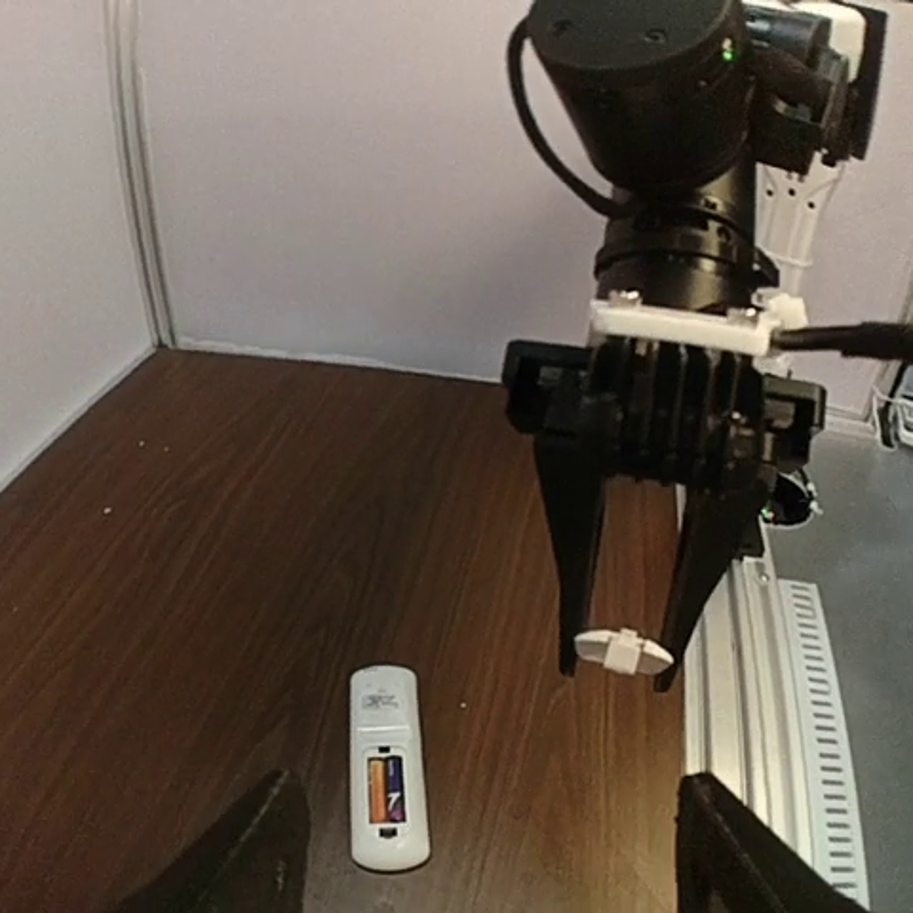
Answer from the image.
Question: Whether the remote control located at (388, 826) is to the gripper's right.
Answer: No.

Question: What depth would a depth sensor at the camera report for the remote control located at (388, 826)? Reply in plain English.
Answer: 32.9 centimetres or so.

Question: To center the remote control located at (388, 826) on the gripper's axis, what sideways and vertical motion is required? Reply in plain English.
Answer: It's 5.8 centimetres to the left and 23.2 centimetres down.

